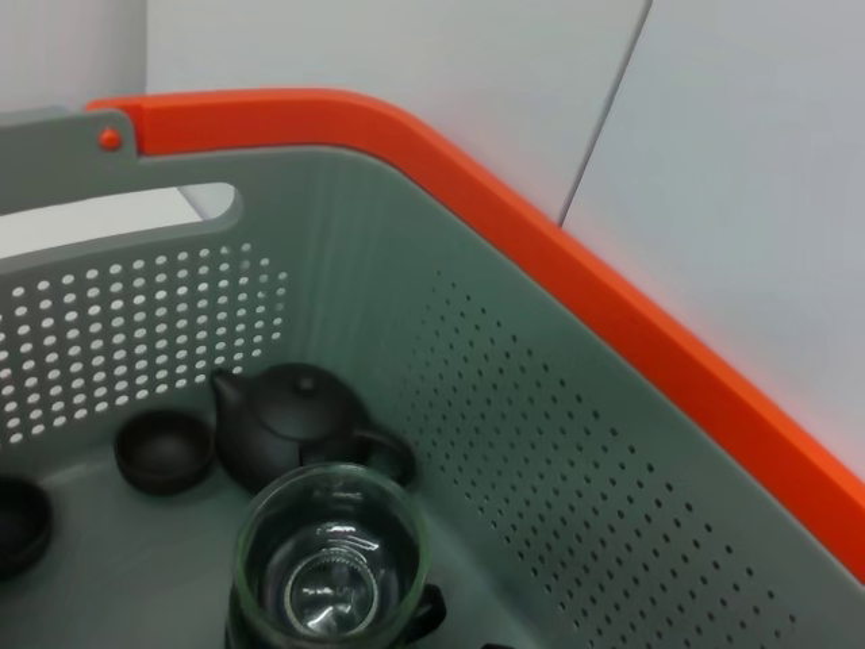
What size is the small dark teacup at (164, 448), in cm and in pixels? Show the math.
Actual span ≈ 4.8 cm
Edges: (164, 410), (164, 495)
Apparent span = 495 − 410 = 85 px
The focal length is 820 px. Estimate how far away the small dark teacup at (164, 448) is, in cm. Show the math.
Distance from the camera = focal length × actual span ÷ apparent span = 820 × 4.8 ÷ 85 = 46.3 cm
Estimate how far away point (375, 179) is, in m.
0.41
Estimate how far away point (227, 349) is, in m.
0.45
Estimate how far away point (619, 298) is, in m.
0.32
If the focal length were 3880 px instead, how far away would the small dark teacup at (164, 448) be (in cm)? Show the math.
Distance from the camera = focal length × actual span ÷ apparent span = 3880 × 4.8 ÷ 85 = 219.1 cm
